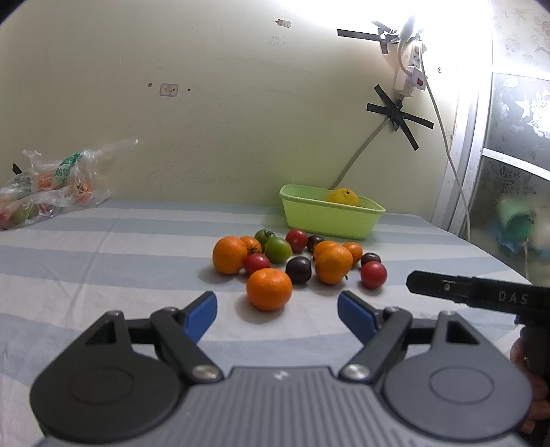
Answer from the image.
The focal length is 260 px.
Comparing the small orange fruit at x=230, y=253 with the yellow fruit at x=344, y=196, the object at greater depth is the yellow fruit.
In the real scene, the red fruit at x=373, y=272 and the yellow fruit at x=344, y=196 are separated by 23.9 centimetres, point to point.
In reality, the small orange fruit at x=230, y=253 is 3.2 centimetres wide.
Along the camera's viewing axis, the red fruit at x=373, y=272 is 25.7 centimetres out.
